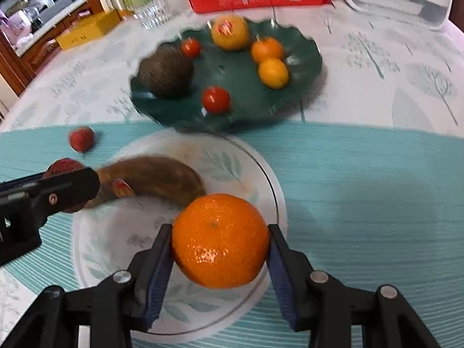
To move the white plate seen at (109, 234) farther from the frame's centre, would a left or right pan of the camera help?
right
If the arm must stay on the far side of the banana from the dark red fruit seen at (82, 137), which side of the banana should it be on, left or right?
right
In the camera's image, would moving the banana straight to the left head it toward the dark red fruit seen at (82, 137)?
yes
